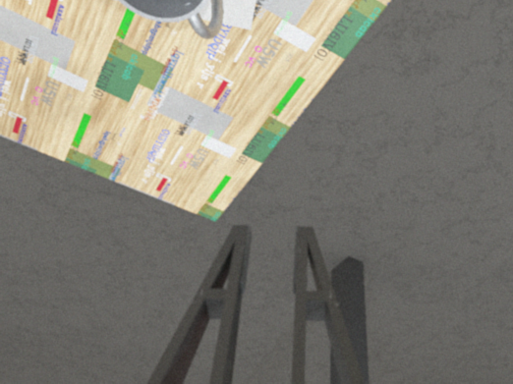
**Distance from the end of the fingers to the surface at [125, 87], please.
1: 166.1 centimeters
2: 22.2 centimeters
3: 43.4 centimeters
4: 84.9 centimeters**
3

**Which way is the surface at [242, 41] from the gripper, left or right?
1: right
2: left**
2

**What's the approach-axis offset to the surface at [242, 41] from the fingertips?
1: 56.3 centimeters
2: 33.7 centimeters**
2

